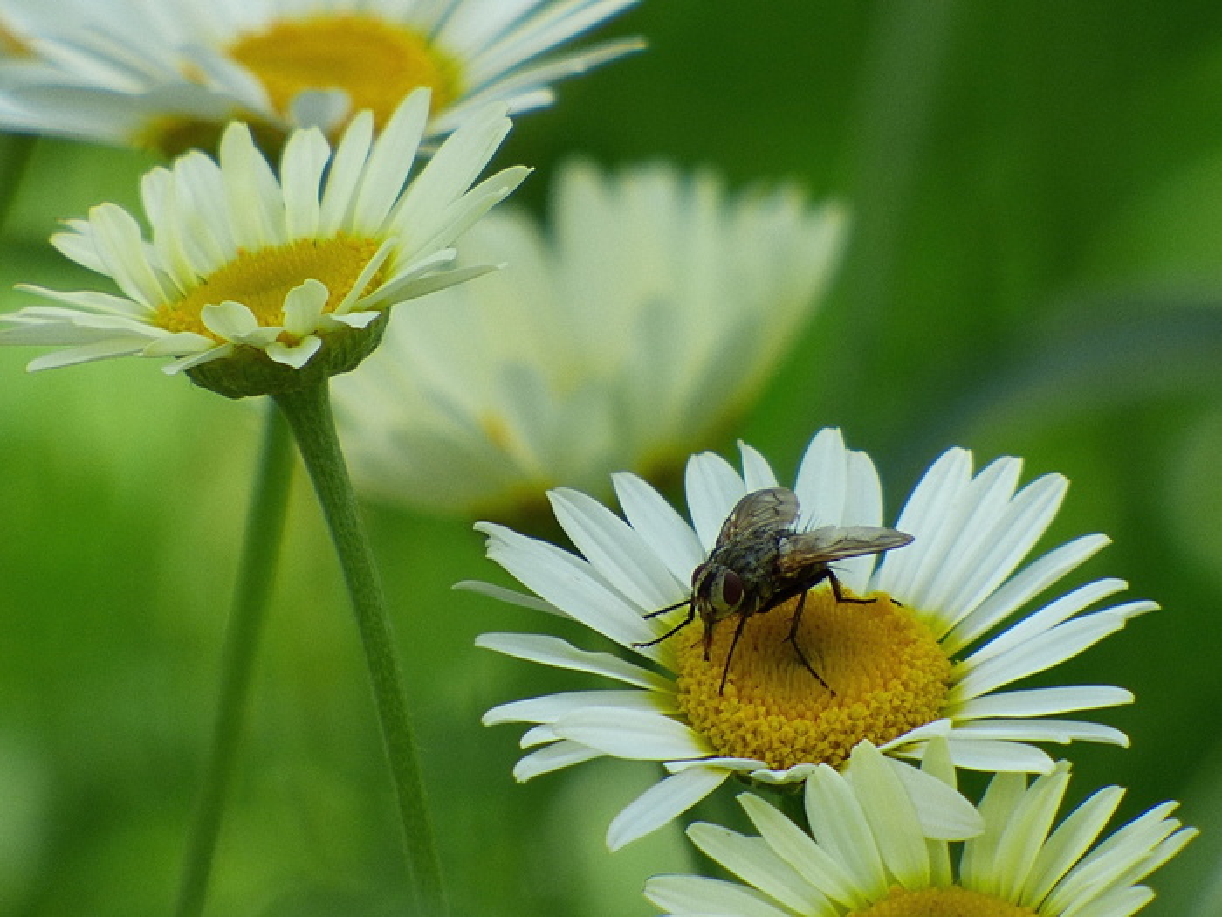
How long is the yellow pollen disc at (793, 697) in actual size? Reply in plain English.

The longest side of the yellow pollen disc at (793, 697) is approximately 1.3 centimetres.

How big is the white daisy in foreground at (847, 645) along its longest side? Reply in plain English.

The longest visible dimension of the white daisy in foreground at (847, 645) is 3.4 centimetres.

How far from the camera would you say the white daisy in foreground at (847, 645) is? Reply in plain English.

The distance from the camera to the white daisy in foreground at (847, 645) is 13.4 centimetres.

